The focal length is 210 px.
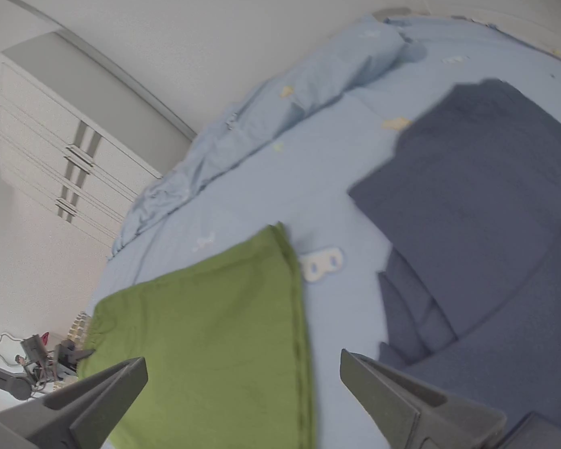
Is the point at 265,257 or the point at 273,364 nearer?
the point at 273,364

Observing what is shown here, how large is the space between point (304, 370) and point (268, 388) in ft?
0.115

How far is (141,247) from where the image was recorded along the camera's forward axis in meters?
0.635

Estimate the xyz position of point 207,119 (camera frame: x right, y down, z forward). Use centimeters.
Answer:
(-50.8, -79.6, 142.9)

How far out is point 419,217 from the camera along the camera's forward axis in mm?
154

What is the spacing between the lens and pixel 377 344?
0.407 feet

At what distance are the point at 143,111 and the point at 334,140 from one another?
1543 millimetres

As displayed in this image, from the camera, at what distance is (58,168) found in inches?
41.87

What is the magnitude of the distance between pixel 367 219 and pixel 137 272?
59.8cm

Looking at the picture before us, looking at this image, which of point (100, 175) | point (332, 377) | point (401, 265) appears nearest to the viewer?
point (332, 377)

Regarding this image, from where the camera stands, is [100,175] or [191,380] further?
[100,175]

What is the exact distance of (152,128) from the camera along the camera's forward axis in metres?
1.246

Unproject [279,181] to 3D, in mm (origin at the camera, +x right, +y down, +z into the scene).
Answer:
(0, -66, 326)

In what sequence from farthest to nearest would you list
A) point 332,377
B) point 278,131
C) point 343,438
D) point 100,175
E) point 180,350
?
point 100,175, point 278,131, point 180,350, point 332,377, point 343,438

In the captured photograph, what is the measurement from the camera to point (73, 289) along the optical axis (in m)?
2.043

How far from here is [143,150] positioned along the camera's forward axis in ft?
3.701

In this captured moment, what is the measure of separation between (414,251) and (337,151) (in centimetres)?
18.5

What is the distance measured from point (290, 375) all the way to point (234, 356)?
67mm

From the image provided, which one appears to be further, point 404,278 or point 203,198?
point 203,198

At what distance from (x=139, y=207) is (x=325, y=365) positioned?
0.945m

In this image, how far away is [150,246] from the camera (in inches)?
21.64

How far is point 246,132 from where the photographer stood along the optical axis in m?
0.475

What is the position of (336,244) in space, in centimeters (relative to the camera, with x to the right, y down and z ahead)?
(5.3, 1.8, 19.6)
